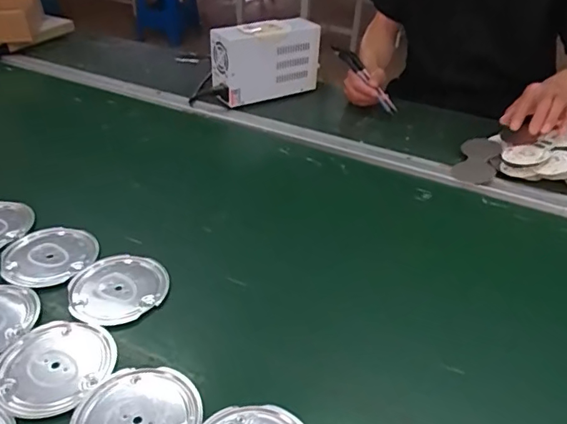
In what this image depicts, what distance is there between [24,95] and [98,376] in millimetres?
734

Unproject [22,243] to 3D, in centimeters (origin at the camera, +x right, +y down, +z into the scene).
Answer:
(-32.1, 3.9, 60.1)

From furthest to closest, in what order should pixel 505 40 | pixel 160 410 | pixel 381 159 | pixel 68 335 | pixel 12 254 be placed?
1. pixel 505 40
2. pixel 381 159
3. pixel 12 254
4. pixel 68 335
5. pixel 160 410

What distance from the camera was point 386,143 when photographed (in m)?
0.844

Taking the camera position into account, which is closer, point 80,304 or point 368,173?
point 80,304

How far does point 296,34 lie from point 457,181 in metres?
0.401

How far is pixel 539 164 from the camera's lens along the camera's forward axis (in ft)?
2.373

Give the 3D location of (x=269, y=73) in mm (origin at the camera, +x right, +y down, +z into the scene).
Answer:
(-26, -262, 922)

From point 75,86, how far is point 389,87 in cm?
71.3

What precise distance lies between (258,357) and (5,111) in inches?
28.12

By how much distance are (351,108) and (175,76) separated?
0.454 m

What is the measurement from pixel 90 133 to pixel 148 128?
0.127 meters

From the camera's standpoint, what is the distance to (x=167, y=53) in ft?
3.772

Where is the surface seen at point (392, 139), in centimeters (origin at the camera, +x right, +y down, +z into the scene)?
(18.9, -12.5, 85.0)

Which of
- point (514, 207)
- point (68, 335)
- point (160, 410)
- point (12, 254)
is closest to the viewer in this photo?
point (160, 410)

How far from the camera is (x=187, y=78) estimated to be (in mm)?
1159

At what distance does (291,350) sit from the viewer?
0.624 meters

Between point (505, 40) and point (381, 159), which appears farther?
point (505, 40)

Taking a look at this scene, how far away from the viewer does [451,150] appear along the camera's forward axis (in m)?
0.813

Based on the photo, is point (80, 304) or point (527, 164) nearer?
point (80, 304)

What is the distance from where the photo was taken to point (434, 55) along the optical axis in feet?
3.457

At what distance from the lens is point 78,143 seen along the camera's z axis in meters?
0.949

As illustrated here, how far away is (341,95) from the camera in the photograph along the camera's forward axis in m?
1.013
